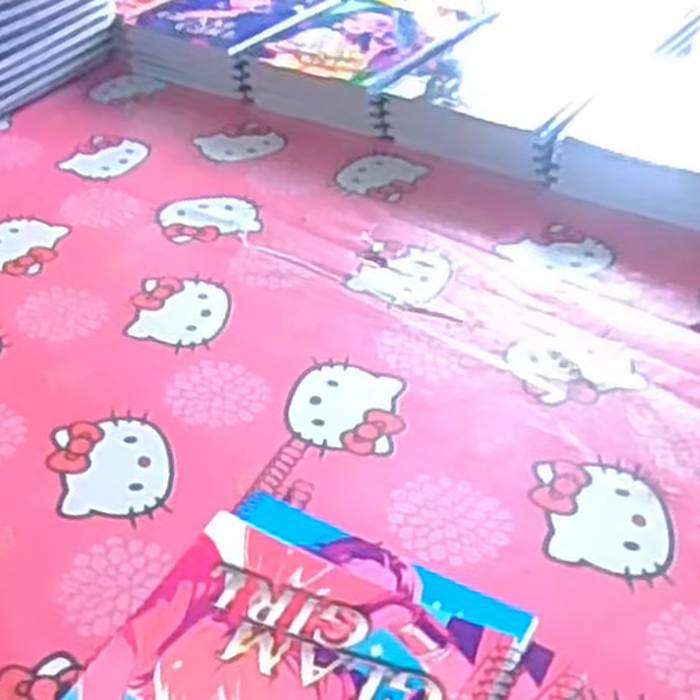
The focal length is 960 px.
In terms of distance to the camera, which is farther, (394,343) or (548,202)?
(548,202)

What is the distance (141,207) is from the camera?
79.8cm

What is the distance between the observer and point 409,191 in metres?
0.829

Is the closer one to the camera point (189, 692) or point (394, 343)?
point (189, 692)

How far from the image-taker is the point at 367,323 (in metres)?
0.670

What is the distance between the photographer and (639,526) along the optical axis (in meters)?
0.531

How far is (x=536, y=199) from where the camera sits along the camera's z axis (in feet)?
2.680

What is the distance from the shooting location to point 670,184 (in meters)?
0.784

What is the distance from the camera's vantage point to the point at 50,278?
71.4 centimetres

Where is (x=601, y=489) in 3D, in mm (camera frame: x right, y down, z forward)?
(141, 79, 553)

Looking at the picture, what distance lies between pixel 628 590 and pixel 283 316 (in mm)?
299

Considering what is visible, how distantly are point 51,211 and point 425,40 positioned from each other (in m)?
0.428

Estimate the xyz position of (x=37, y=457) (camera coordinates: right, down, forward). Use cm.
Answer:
(-18.4, 6.3, 55.7)

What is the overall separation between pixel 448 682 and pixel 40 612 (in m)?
0.209

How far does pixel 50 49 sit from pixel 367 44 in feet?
1.066

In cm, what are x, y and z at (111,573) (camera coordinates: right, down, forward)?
(-12.4, 11.6, 49.2)

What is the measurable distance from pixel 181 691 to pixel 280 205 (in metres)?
0.492

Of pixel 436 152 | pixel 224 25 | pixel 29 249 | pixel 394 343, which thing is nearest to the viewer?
pixel 394 343

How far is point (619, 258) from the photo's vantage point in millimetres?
746

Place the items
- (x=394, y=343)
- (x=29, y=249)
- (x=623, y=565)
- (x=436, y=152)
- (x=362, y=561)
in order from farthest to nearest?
(x=436, y=152), (x=29, y=249), (x=394, y=343), (x=623, y=565), (x=362, y=561)

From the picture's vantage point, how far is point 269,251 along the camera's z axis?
2.442ft

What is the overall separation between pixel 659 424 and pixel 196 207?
16.17 inches
